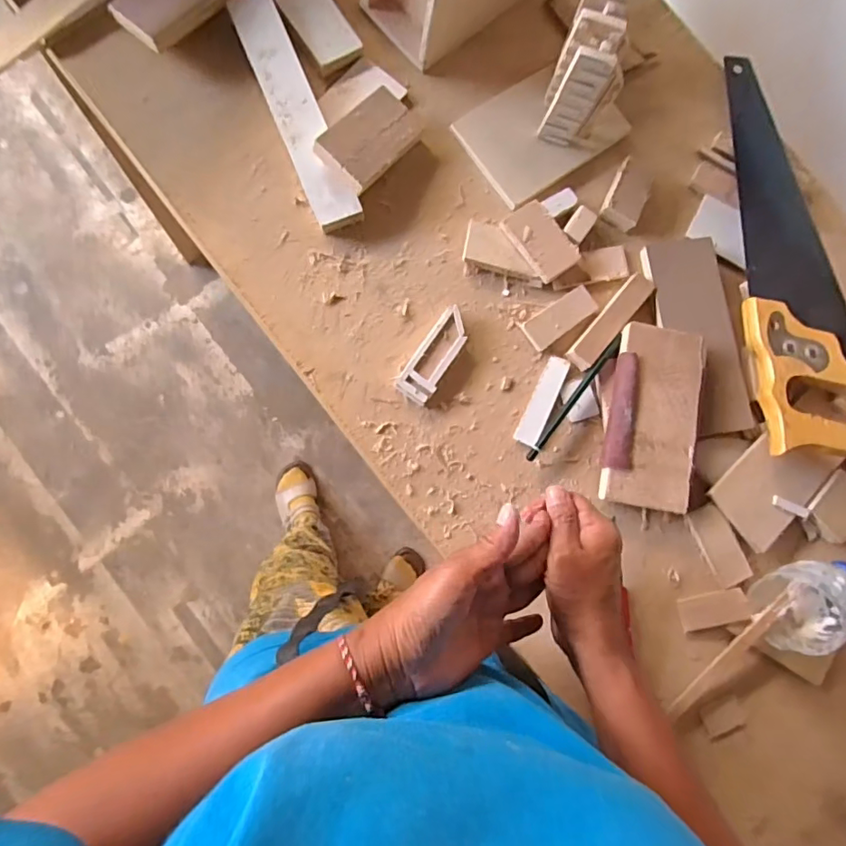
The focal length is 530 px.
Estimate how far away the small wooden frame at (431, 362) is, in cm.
45.3
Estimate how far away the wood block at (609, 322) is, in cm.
47.2
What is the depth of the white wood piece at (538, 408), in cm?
46.2
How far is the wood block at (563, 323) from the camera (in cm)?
47.4
